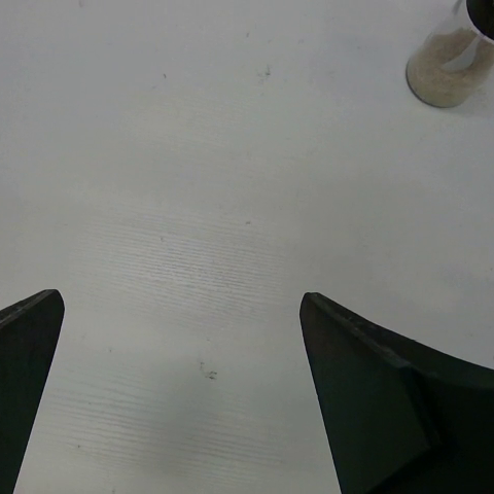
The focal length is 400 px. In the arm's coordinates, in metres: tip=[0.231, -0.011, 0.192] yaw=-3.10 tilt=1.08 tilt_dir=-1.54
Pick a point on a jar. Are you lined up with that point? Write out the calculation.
Jar: at (485, 33)
Going straight down, the gripper lands at: (185, 317)
Offset right in the image: about 0.212 m
Offset up in the image: about 0.197 m
Image right, in the arm's axes = (cos(yaw), sin(yaw)) = (cos(-3.10), sin(-3.10)) = (-0.999, -0.042)
Image up, in the arm's axes = (-sin(yaw), cos(yaw)) = (0.042, -0.999)
Move = offset right * image right + offset up * image up = 0.212 * (-0.999, -0.042) + 0.197 * (0.042, -0.999) = (-0.204, -0.206) m
New position = tip + move = (0.231, -0.011) + (-0.204, -0.206) = (0.027, -0.217) m
Length of the move = sqrt((-0.204)^2 + (-0.206)^2) = 0.290 m
Lined up (within 0.02 m)? 0.290 >= 0.02, so no
